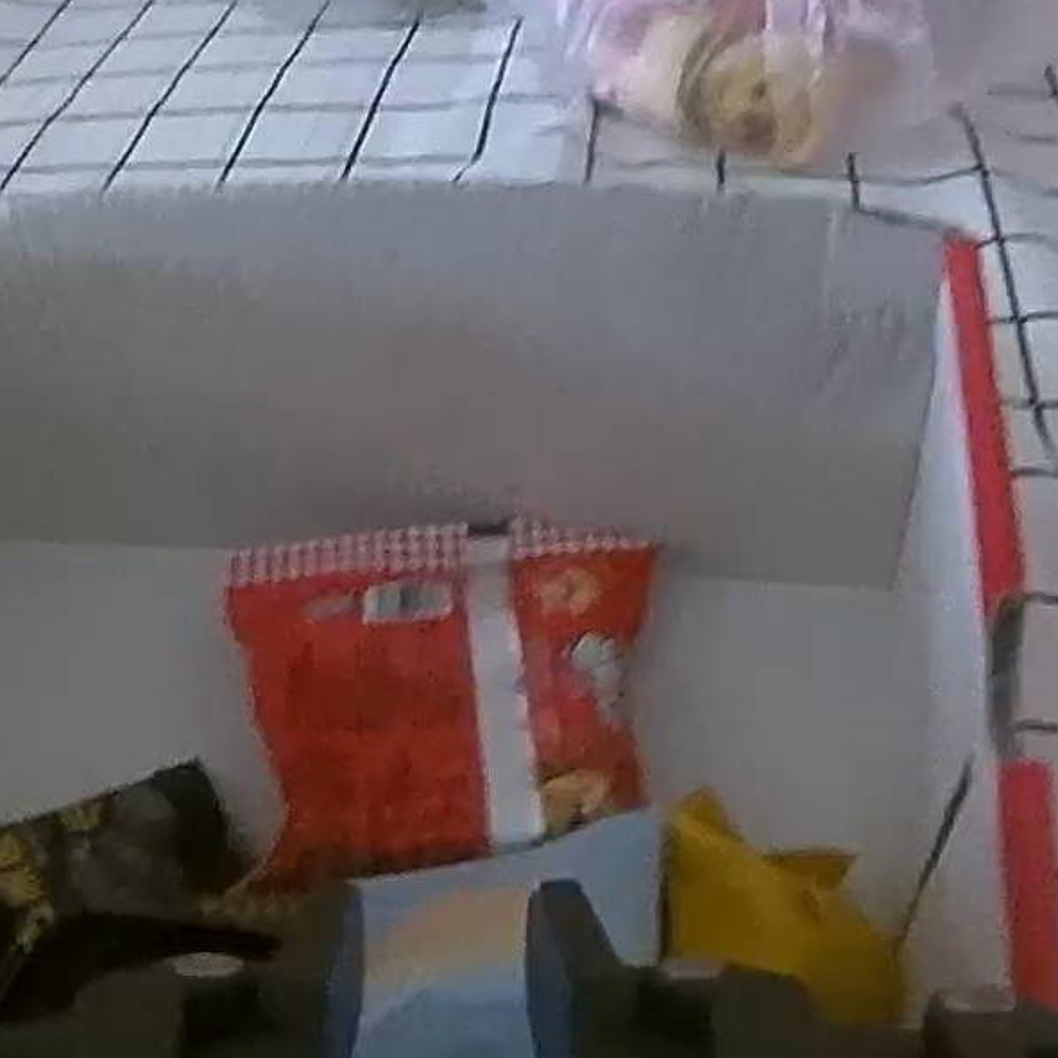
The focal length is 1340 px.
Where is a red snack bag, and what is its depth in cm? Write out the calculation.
Position in the image: (434, 675)
Edge pixels: (254, 719), (624, 676)
Size in the image = √((624 − 254)² + (719 − 676)²) = 372 px
Actual size ≈ 7.7 cm
Depth = focal length × actual size ÷ size in the image = 1340 × 7.7 ÷ 372 = 27.7 cm
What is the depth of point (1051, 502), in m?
0.325
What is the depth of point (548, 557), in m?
0.303
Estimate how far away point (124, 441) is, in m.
0.320
